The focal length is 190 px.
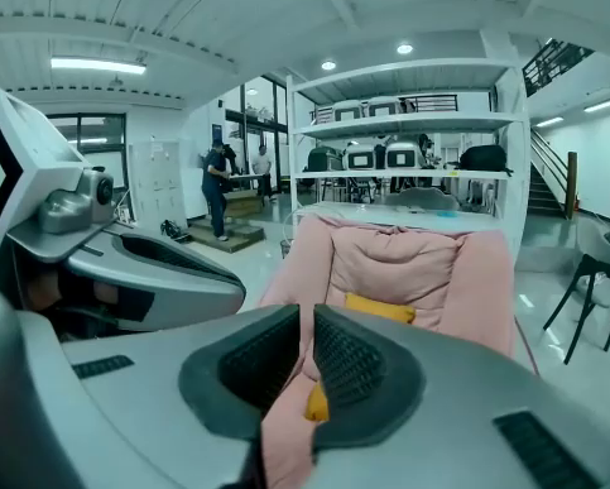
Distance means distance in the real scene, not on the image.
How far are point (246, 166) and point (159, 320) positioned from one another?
17.521ft

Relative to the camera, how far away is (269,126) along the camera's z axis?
4977 millimetres

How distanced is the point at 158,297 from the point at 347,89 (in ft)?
6.62

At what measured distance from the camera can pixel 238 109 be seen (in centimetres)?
424.5

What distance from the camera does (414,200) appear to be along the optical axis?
167.4 cm

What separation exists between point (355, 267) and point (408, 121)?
1300 millimetres

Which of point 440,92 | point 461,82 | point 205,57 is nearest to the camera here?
point 461,82

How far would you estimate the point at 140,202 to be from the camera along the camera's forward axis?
2.76 m

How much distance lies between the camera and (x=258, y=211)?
3.89 metres

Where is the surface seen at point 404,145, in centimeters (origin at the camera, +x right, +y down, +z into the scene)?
(81.4, -77.4, 130.6)

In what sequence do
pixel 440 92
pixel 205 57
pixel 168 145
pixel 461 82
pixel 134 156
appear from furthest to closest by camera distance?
pixel 168 145
pixel 134 156
pixel 205 57
pixel 440 92
pixel 461 82

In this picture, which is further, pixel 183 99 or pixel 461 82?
pixel 183 99

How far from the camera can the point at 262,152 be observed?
4708mm

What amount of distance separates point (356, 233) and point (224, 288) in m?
0.52

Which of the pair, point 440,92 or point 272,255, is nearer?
point 440,92

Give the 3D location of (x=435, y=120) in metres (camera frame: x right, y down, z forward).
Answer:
(0.965, -0.873, 1.052)

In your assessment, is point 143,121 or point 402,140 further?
point 143,121

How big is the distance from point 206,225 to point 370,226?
3465 millimetres

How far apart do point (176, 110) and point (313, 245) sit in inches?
180.44

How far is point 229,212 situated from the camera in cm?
346.0

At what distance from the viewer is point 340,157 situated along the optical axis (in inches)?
66.93

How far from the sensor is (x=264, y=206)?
4.19 m

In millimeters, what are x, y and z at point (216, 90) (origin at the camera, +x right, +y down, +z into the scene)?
(-1639, -2706, 2596)
